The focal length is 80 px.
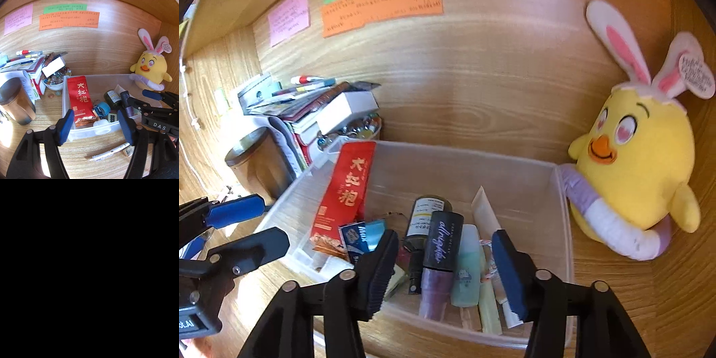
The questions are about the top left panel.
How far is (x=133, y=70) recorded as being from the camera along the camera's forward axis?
1.184 feet

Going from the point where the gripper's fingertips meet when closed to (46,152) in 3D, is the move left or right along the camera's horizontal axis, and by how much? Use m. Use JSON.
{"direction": "left", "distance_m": 0.042}

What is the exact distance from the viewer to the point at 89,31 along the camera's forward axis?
0.816 ft

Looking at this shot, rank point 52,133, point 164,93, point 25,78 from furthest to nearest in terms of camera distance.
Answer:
point 25,78, point 164,93, point 52,133

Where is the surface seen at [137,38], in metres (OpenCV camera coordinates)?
(0.205, -0.225, 0.278)

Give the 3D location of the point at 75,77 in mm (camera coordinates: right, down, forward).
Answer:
(-41, -35, 240)

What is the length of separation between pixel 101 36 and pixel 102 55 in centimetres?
8.1

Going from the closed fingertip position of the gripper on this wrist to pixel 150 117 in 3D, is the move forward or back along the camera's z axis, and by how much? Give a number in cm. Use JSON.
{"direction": "back", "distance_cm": 3.5}

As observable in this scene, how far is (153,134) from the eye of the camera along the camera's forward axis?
0.056m

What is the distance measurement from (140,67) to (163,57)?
0.120 metres

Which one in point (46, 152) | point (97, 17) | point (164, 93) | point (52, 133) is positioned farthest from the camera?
point (97, 17)

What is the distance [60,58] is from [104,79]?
0.155 meters

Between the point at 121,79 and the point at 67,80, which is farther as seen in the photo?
the point at 121,79

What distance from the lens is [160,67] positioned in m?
0.227

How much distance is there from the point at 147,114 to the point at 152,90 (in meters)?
0.224

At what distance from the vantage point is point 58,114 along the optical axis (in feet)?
0.762

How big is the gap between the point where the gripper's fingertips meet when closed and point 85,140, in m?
0.108

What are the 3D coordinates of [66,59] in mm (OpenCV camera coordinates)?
(-92, -116, 305)

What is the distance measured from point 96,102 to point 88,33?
243mm

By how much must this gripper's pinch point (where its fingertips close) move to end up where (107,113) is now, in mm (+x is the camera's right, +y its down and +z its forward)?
(39, 29, 85)

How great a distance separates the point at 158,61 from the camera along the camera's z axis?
0.754ft

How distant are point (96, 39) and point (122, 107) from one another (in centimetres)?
25.2

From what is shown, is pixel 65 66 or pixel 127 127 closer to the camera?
pixel 127 127

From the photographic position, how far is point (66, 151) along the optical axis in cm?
15.6

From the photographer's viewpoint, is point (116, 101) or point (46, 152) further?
point (116, 101)

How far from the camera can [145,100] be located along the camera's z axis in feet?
0.809

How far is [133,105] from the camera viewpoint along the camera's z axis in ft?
0.511
